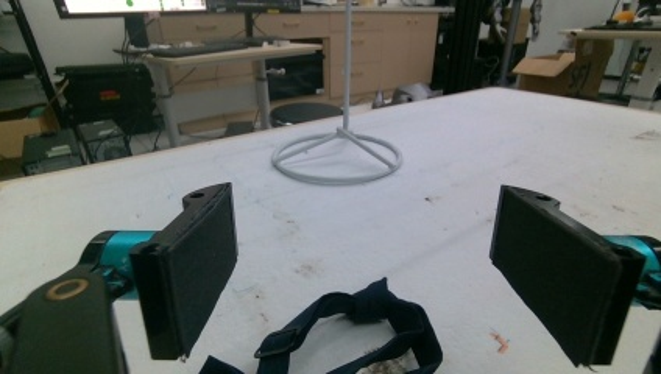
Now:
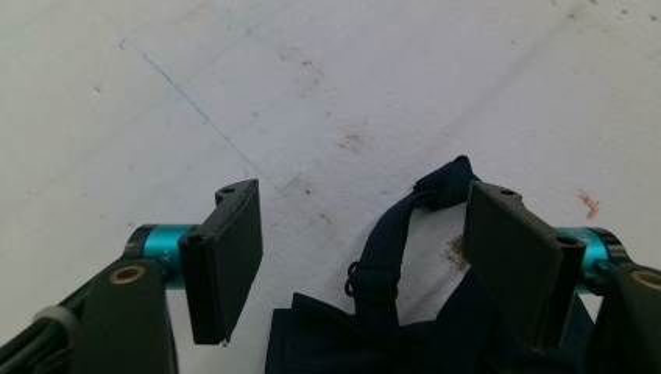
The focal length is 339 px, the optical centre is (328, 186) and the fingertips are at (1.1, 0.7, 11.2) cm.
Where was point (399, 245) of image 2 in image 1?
[309, 319]
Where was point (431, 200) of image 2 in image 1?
[349, 302]
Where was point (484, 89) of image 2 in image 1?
[418, 252]
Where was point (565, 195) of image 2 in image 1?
[477, 331]
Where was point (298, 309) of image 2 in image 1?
[209, 368]
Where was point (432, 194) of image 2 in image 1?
[351, 296]
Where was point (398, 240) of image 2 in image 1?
[309, 316]
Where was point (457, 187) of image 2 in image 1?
[374, 297]
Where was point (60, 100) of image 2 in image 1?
[107, 217]
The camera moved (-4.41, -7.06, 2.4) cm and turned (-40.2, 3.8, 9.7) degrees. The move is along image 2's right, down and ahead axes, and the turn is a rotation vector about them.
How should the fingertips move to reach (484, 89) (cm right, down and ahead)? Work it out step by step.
Same point in image 1: (418, 252)
Lens distortion: small
Without the rotation = (418, 252) rotated by (40.2, -3.8, -9.7) degrees = (393, -19)
Disparity in y = -19 - 89 = -108 px
Pixels from centre = -19 - 186 = -205 px
Depth = (focal length * move down - pixels from centre * move ahead) / disparity = (339 * (-7.06) - (-205) * 2.4) / (-108) = (-2393.34 - (-492)) / (-108) = -1901.34 / (-108) = 17.6 cm
Right of the camera = (x - centre x) * depth / focal length = (484 - 328) * 17.6 / 339 = 8.1 cm
Down from the camera = (y - centre y) * depth / focal length = (89 - 186) * 17.6 / 339 = -5.0 cm
Offset = (right, down, depth) - fingertips = (8.1, -5.0, 17.6) - (1.1, 0.7, 11.2) = (7.0, -5.7, 6.4) cm
Between the fingers? no
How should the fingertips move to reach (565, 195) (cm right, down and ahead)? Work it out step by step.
Same point in image 1: (477, 331)
Lens distortion: small
Without the rotation = (477, 331) rotated by (40.2, -3.8, -9.7) degrees = (449, 58)
Disparity in y = 58 - 195 = -137 px
Pixels from centre = 58 - 186 = -128 px
Depth = (focal length * move down - pixels from centre * move ahead) / disparity = (339 * (-7.06) - (-128) * 2.4) / (-137) = (-2393.34 - (-307.2)) / (-137) = -2086.14 / (-137) = 15.2 cm
Right of the camera = (x - centre x) * depth / focal length = (565 - 328) * 15.2 / 339 = 10.6 cm
Down from the camera = (y - centre y) * depth / focal length = (195 - 186) * 15.2 / 339 = 0.4 cm
Offset = (right, down, depth) - fingertips = (10.6, 0.4, 15.2) - (1.1, 0.7, 11.2) = (9.5, -0.3, 4.0) cm
Between the fingers? no
